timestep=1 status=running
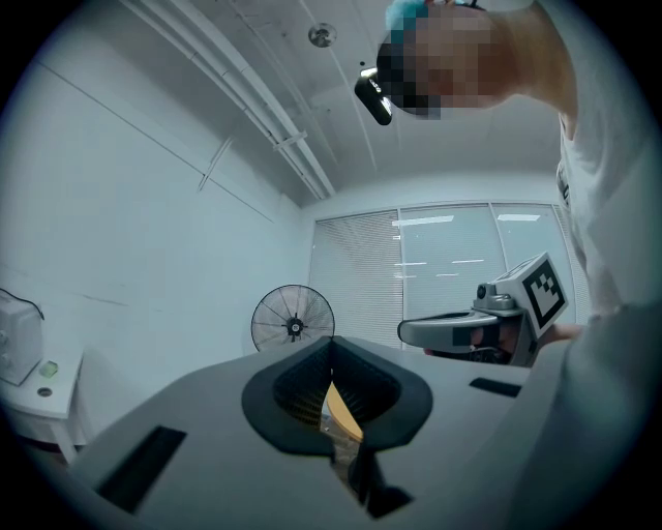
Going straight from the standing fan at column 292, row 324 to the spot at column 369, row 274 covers 1.00 m.
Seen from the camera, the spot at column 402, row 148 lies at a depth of 2.03 m.
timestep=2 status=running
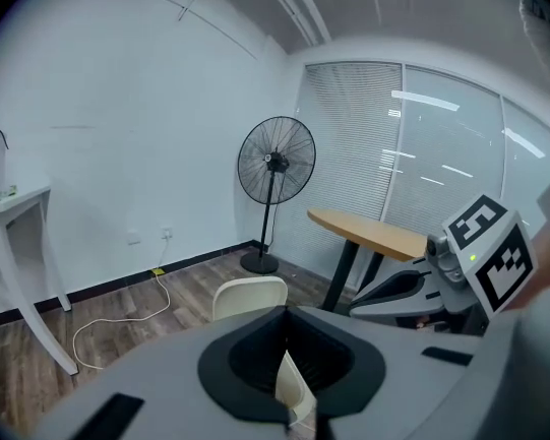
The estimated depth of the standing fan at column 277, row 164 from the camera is 1.39 m.
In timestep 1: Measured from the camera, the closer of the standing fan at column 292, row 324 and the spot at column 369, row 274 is the standing fan at column 292, row 324.
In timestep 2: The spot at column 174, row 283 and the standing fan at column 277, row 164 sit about 1.38 m from each other.
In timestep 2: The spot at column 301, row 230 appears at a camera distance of 1.77 m.
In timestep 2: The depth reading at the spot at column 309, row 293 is 1.31 m.
